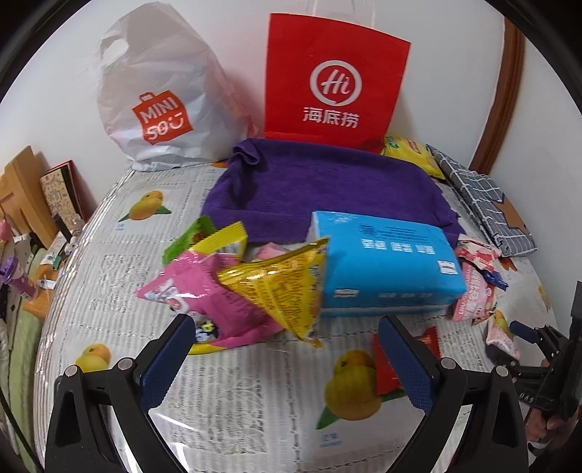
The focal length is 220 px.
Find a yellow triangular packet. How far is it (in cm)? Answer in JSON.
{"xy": [284, 284], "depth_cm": 13.4}
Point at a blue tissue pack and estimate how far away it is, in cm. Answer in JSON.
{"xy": [386, 262], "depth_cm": 16.8}
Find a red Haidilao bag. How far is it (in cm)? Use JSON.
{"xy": [327, 80], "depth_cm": 27.3}
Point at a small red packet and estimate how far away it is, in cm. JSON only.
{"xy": [386, 371], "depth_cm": 15.4}
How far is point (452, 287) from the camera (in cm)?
16.2
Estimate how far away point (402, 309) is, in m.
0.188
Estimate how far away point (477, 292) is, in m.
0.168
